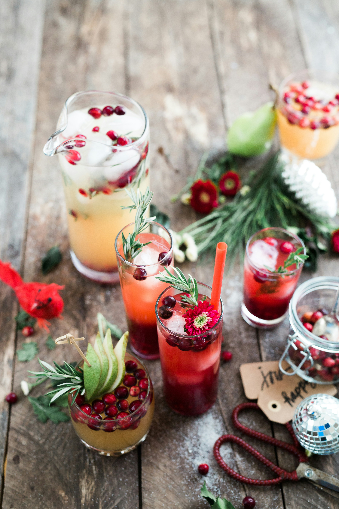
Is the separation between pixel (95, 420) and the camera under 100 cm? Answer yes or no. Yes.
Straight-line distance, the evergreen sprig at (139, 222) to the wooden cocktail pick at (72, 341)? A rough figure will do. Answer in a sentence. As the crow flies, the evergreen sprig at (139, 222) to the wooden cocktail pick at (72, 341) is 15 cm.
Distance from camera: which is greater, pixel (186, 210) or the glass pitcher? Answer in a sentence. Comparing pixel (186, 210) with the glass pitcher, the object at greater depth is pixel (186, 210).
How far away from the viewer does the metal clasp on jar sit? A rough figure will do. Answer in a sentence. In this image, the depth of the metal clasp on jar is roughly 80 cm.
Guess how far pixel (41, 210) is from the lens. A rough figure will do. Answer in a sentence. The range from the camera to pixel (41, 210) is 99 cm.
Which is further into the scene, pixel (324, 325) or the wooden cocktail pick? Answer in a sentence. Measured from the camera, the farther of pixel (324, 325) and the wooden cocktail pick is pixel (324, 325).
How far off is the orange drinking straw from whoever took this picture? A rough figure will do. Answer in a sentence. In this image, the depth of the orange drinking straw is roughly 69 cm.
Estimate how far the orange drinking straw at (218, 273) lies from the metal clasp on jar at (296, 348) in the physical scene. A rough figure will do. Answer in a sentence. The distance of the metal clasp on jar at (296, 348) from the orange drinking straw at (218, 273) is about 17 cm.
